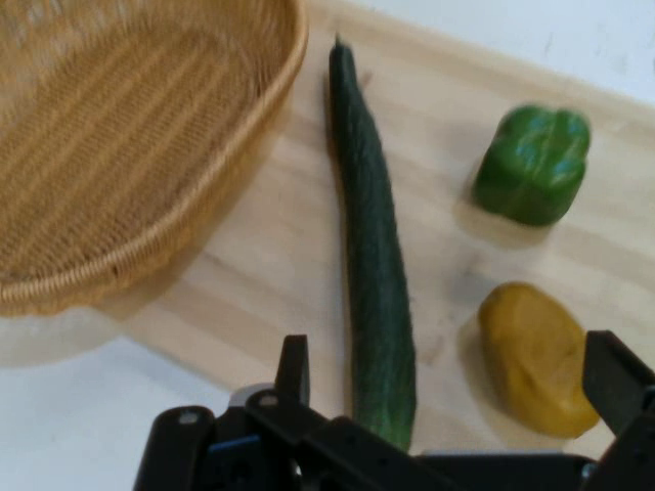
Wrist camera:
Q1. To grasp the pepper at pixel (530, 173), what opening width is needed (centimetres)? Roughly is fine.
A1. 6

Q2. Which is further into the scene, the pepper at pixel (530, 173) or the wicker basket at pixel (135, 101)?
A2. wicker basket

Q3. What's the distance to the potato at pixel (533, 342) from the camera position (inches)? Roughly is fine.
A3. 14

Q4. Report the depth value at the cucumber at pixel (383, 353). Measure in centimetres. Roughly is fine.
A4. 35

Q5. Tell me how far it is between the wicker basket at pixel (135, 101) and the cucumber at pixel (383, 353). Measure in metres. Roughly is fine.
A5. 0.29

